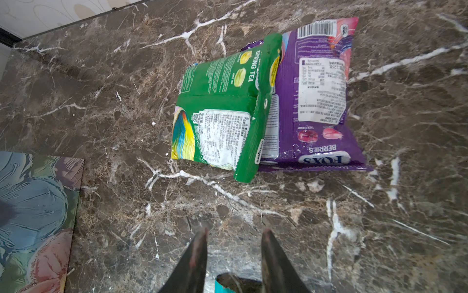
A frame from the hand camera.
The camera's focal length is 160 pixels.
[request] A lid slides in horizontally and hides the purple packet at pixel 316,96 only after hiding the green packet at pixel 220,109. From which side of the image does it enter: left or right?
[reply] left
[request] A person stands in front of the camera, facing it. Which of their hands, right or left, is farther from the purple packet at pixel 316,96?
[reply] right
